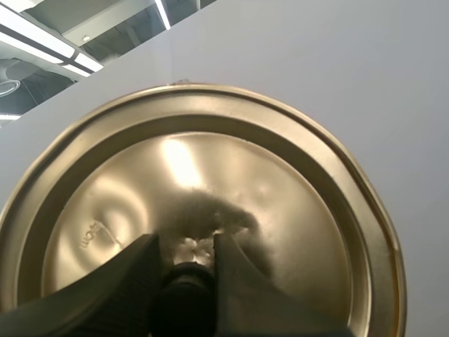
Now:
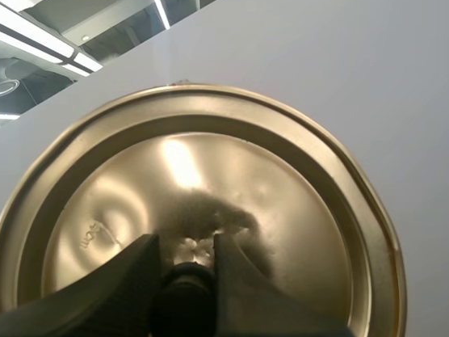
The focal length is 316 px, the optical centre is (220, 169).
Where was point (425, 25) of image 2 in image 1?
[428, 24]
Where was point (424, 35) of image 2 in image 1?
[426, 35]
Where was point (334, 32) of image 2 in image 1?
[336, 32]
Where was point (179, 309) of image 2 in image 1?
[178, 311]
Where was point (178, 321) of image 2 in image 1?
[177, 324]
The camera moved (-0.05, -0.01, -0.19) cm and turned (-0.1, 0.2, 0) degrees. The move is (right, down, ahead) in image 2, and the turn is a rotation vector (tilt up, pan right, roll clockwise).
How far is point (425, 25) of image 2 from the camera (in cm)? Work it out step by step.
Match in image 1: (428, 24)
Lens distortion: small
Without the rotation = (428, 24) rotated by (0.1, -0.2, 0) degrees = (427, 24)
Parallax in x = 427 − 425 = 2 px, too small to triangulate
Estimated depth ≈ 35.2 cm
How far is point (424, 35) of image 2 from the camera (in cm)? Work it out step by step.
Match in image 1: (426, 35)
Lens distortion: small
Without the rotation = (426, 35) rotated by (0.1, -0.2, 0) degrees = (425, 35)
Parallax in x = 425 − 424 = 1 px, too small to triangulate
Estimated depth ≈ 34.9 cm
